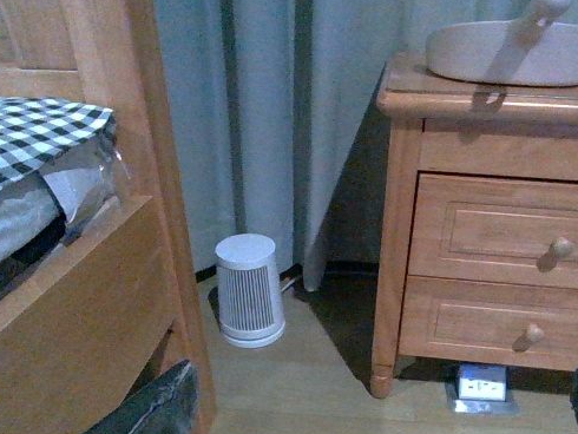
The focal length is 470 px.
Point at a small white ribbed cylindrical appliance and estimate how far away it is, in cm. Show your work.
Position in the image: (250, 288)
Endpoints: (241, 233), (255, 347)
Apparent span = sqrt((255 - 241)**2 + (347 - 233)**2) = 115 px
Actual span ~ 22.6 cm
Distance = focal length * actual span / apparent span = 470 * 22.6 / 115 = 92.4 cm
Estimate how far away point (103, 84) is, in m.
0.46
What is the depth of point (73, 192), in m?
0.41
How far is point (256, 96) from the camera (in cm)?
84.2
